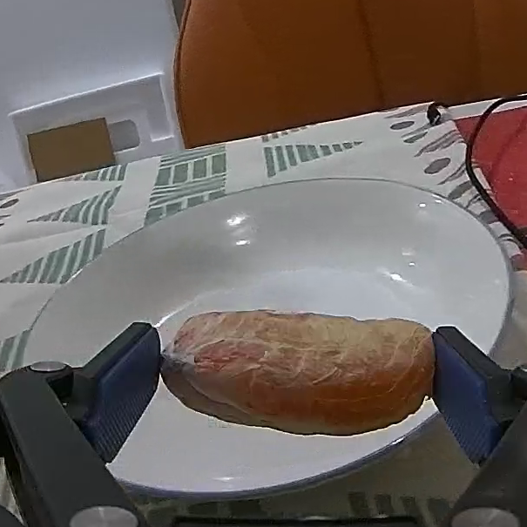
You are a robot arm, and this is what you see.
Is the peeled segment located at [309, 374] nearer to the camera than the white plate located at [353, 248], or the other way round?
The peeled segment.
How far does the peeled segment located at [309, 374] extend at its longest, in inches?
Around 2.1 inches.
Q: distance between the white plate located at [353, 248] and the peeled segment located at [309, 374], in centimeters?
Around 20.5 centimeters.
